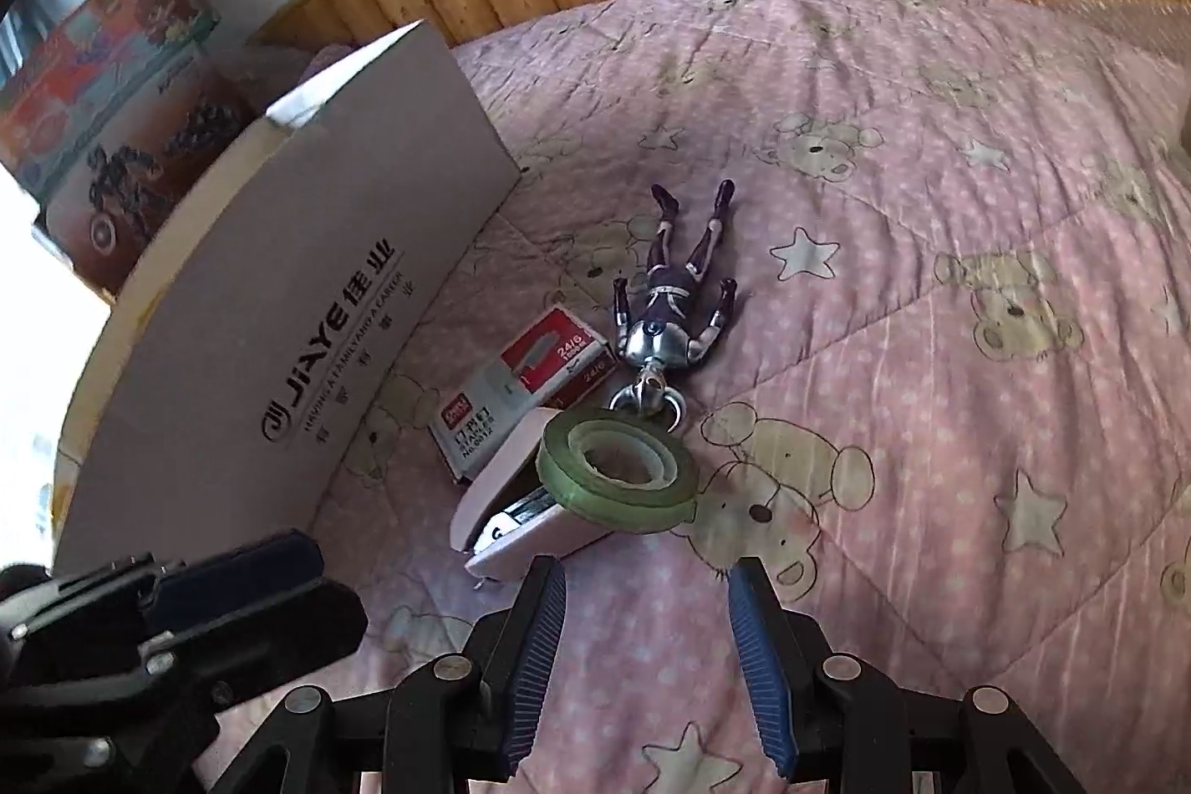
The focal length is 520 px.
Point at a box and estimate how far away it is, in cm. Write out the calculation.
Position in the image: (559, 355)
Edge pixels: (443, 455), (593, 330)
Span in pixels = sqrt((593 - 443)^2 + (455 - 330)^2) = 195 px
True span: about 7.2 cm
Distance = focal length * true span / span in pixels = 520 * 7.2 / 195 = 19.2 cm
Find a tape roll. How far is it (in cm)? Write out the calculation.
Position in the image: (610, 468)
Edge pixels: (540, 447), (695, 493)
Span in pixels = sqrt((695 - 540)^2 + (493 - 447)^2) = 162 px
True span: about 4.6 cm
Distance = focal length * true span / span in pixels = 520 * 4.6 / 162 = 14.8 cm
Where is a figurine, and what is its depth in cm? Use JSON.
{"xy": [656, 343], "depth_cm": 17.7}
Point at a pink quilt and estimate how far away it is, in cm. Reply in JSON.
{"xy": [1005, 404], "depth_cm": 14.0}
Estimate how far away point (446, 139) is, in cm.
21.9
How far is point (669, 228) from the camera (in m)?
0.21
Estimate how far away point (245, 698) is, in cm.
6.8
